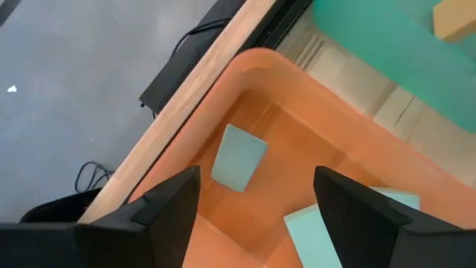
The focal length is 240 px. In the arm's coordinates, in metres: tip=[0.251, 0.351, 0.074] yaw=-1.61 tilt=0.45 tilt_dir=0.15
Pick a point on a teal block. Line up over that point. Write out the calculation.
Teal block: pixel (242, 150)
Where the gripper would land: (262, 170)
Gap right in the picture: about -0.014 m
Gap up in the picture: about 0.015 m
Picture right, in the arm's axes = (cos(yaw), sin(yaw)) = (cos(-1.61), sin(-1.61)) = (-0.039, -0.999)
Picture up, in the arm's axes = (-sin(yaw), cos(yaw)) = (0.999, -0.039)
Move = gap right * picture right + gap up * picture up = -0.014 * (-0.039, -0.999) + 0.015 * (0.999, -0.039) = (0.016, 0.013) m
Goal = tip + move = (0.251, 0.351) + (0.016, 0.013) = (0.267, 0.364) m
Distance to move = sqrt(0.016^2 + 0.013^2) = 0.021 m
Lined up to begin with (within 0.02 m)? 0.021 >= 0.02, so no
